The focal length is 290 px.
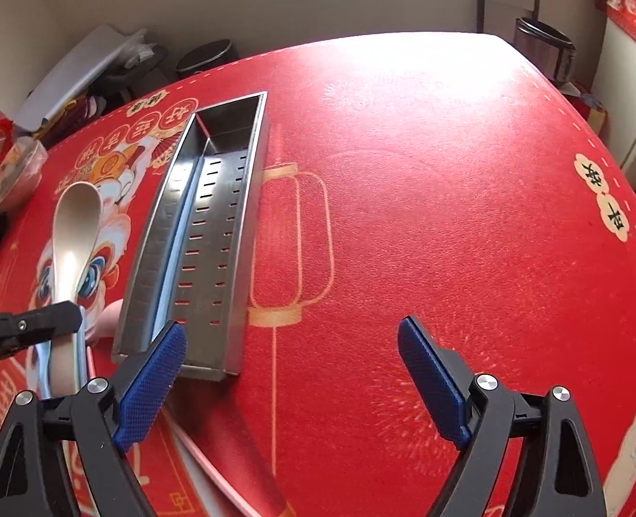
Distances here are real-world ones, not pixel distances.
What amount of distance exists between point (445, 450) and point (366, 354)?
0.086 meters

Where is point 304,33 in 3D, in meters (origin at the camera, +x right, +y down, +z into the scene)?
(-0.030, -0.897, 0.925)

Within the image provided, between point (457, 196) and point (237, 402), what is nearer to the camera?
point (237, 402)

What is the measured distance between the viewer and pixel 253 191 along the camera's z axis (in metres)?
0.239

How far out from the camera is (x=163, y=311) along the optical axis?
0.216 m

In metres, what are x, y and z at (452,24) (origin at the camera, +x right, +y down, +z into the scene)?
(0.613, -0.977, 0.860)

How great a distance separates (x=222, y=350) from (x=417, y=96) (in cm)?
32.9

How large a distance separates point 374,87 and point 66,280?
0.370 m

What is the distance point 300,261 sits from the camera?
0.223 m

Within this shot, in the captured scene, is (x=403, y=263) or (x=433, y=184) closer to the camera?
(x=403, y=263)

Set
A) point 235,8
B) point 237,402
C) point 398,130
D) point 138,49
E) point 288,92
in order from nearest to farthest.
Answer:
point 237,402
point 398,130
point 288,92
point 138,49
point 235,8

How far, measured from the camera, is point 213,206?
0.872 ft

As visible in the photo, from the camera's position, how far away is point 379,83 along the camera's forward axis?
318mm

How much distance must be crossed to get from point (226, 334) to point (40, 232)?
1.472ft

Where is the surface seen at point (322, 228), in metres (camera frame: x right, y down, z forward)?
(0.004, -0.024, 0.234)

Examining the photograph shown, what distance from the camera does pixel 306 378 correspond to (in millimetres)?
182

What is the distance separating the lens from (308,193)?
25.3 centimetres

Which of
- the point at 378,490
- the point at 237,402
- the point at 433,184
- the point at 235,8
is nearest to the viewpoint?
the point at 378,490

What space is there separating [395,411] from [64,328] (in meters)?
0.202

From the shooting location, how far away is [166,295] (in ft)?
0.733

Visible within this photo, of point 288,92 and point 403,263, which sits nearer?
point 403,263

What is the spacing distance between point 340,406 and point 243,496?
95 millimetres

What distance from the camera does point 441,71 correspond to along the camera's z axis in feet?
1.042
